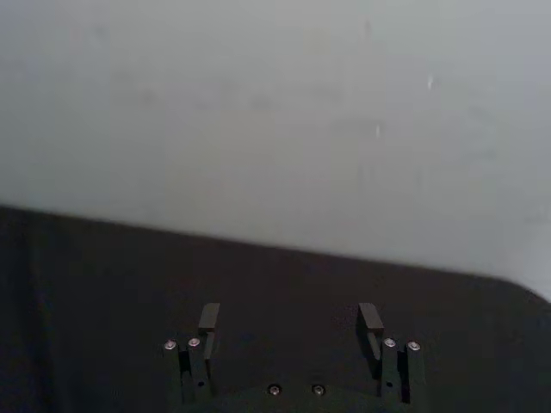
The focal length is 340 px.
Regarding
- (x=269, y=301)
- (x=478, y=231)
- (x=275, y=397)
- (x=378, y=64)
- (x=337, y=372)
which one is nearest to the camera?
(x=275, y=397)

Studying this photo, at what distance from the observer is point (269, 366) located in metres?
0.28

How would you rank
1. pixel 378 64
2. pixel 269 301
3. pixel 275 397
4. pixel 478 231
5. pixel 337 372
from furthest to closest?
pixel 478 231
pixel 269 301
pixel 378 64
pixel 337 372
pixel 275 397

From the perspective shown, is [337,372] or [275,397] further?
[337,372]

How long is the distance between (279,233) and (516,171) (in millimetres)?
258

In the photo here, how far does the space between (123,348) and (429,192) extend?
1.085ft

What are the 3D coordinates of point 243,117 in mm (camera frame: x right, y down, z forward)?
(-31, -91, 345)

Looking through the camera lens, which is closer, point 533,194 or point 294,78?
point 294,78

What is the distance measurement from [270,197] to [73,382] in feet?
0.81

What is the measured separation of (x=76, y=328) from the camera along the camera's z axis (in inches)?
11.43

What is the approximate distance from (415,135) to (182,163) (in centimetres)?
24.7

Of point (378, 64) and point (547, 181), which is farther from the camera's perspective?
point (547, 181)

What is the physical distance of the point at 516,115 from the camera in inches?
12.30

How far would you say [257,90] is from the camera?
0.33 m

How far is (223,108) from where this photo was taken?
1.127ft

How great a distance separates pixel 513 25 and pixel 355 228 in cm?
23.5

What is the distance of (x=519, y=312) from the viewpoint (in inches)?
13.85

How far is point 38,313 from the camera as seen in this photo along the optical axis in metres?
0.30

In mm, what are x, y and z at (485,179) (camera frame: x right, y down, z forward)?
(219, -28, 347)

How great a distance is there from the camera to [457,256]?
39.9cm

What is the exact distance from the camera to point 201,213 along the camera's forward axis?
0.41m

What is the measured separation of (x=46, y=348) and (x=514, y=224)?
47.0 cm

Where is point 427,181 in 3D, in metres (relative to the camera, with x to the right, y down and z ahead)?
(0.162, -0.027, 0.355)
